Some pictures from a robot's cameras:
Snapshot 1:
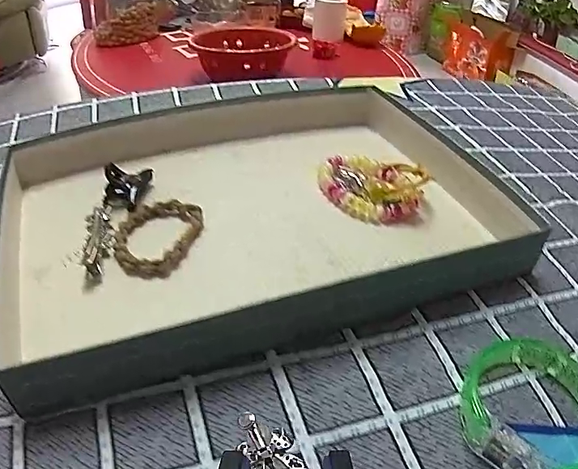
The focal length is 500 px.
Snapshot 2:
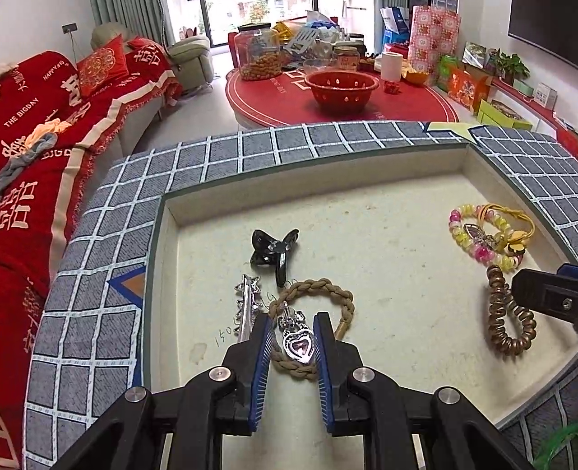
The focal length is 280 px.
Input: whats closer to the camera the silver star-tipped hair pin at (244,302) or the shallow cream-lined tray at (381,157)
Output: silver star-tipped hair pin
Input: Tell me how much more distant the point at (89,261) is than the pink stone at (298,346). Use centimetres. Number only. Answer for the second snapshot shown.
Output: 6.8
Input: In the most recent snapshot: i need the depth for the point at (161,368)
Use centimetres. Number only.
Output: 12.5
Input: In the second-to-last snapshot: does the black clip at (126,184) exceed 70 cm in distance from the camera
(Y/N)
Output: N
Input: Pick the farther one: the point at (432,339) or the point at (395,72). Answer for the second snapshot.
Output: point at (395,72)
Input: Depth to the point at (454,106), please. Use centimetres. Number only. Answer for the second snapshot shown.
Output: 168.0
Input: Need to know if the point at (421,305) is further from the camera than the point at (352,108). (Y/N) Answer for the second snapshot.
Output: N
